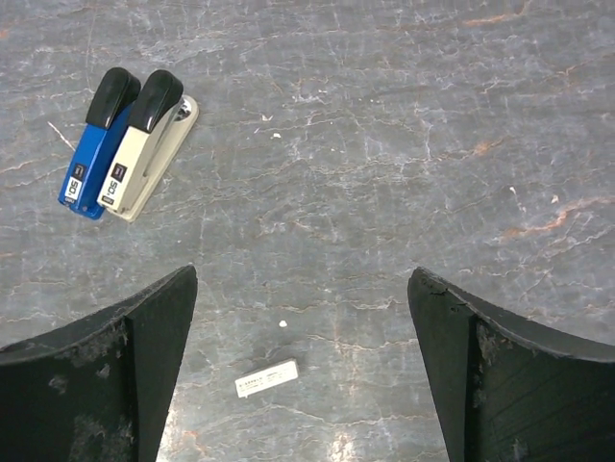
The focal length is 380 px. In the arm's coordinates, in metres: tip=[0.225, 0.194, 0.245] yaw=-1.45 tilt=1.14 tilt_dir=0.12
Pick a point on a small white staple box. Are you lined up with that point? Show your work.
Small white staple box: pixel (282, 372)
Where the gripper would land if lowered vertically: (302, 310)
Gap right in the picture ~ -0.018 m
Gap up in the picture ~ -0.056 m
Picture right, in the arm's axes = (cos(yaw), sin(yaw)) = (cos(-1.45), sin(-1.45)) = (0.121, -0.993)
Picture up, in the arm's axes = (-sin(yaw), cos(yaw)) = (0.993, 0.121)
Move = gap right * picture right + gap up * picture up = -0.018 * (0.121, -0.993) + (-0.056) * (0.993, 0.121) = (-0.058, 0.011) m
Target = tip + move = (0.225, 0.194) + (-0.058, 0.011) = (0.167, 0.205) m
Length of the move = sqrt((-0.058)**2 + 0.011**2) = 0.059 m
Lined up (within 0.02 m)? 0.059 >= 0.02, so no
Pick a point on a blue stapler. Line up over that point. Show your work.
Blue stapler: pixel (118, 90)
Where the gripper would land if lowered vertically: (302, 310)
Gap right in the picture ~ -0.176 m
Gap up in the picture ~ 0.207 m
Picture right, in the arm's axes = (cos(yaw), sin(yaw)) = (cos(-1.45), sin(-1.45)) = (0.121, -0.993)
Picture up, in the arm's axes = (-sin(yaw), cos(yaw)) = (0.993, 0.121)
Move = gap right * picture right + gap up * picture up = -0.176 * (0.121, -0.993) + 0.207 * (0.993, 0.121) = (0.184, 0.200) m
Target = tip + move = (0.225, 0.194) + (0.184, 0.200) = (0.409, 0.394) m
Length of the move = sqrt(0.184**2 + 0.200**2) = 0.272 m
Lined up before the move (within 0.02 m)? 0.272 >= 0.02, so no
